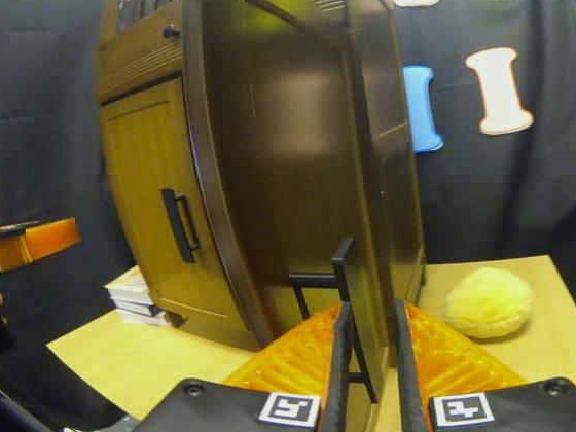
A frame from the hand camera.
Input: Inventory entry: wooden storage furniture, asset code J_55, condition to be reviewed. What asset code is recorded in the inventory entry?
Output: J_55
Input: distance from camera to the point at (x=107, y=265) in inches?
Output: 51.3 in
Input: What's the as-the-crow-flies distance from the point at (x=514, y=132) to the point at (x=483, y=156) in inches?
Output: 5.2 in
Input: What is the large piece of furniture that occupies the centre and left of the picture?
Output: It is a brown wooden cabinet with dark handles.
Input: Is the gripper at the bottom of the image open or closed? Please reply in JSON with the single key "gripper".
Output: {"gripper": "open"}
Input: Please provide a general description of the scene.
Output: A brown wooden cabinet with dark handles stands on a light-coloured surface, with dark fabric hanging behind it. A fluffy yellow round object rests to the right, while blue and white shapes appear against the backdrop. Orange, ribbed gripper fingers with black-and-white markers extend into view from the bottom.
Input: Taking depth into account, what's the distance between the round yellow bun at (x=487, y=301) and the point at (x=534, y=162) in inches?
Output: 24.2 in
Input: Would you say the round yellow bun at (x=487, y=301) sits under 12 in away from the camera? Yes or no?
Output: no
